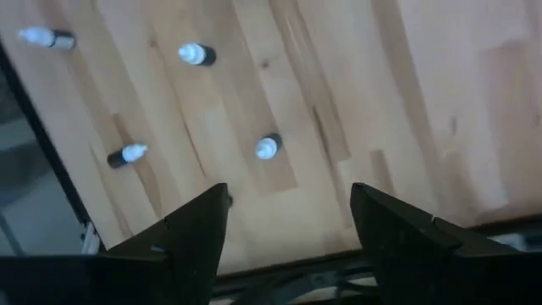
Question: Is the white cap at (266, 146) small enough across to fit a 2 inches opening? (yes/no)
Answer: Yes.

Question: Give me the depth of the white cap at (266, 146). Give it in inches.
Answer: 9

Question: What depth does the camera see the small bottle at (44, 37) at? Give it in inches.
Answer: 11

